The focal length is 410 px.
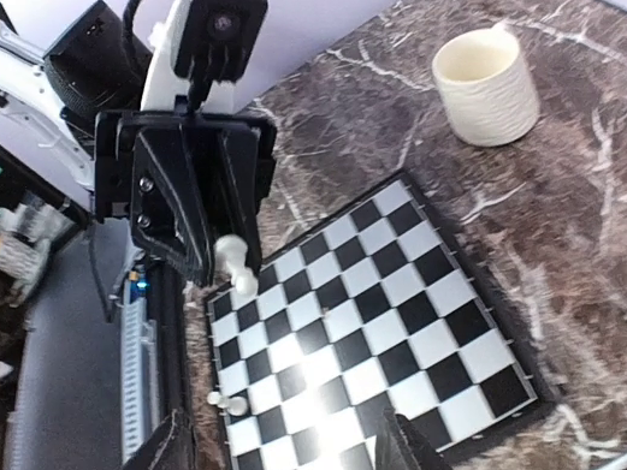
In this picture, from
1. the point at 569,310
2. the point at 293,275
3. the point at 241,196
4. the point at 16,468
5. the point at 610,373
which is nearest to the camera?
the point at 241,196

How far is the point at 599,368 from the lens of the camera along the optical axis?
0.792 feet

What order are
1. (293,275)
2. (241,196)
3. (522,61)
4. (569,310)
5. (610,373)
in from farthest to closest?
(293,275), (522,61), (569,310), (610,373), (241,196)

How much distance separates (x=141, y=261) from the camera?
621 mm

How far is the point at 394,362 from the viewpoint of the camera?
1.043 feet

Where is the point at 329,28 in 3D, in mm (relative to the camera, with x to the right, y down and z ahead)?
(34, -392, 717)

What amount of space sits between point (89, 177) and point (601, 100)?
25.92 inches

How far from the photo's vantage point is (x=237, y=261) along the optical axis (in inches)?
6.09

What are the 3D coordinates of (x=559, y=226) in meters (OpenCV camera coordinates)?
(0.214, -0.006, 0.316)

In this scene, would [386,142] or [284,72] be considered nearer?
[386,142]

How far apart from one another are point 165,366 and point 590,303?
46.2 cm

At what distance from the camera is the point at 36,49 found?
0.304 m

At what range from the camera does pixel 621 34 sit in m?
0.365

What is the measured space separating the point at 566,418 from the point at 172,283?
499 millimetres

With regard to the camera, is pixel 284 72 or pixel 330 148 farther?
pixel 284 72

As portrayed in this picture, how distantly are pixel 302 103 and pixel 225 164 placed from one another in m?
0.481

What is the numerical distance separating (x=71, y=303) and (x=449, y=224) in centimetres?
69.0

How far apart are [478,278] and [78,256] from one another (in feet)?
2.594

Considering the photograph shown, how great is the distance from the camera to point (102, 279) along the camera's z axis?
671 mm

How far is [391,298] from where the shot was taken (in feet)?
1.152

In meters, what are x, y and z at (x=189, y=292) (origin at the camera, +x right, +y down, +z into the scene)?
(-0.164, 0.077, 0.526)

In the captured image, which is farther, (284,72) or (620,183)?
(284,72)

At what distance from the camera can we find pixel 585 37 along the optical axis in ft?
1.295
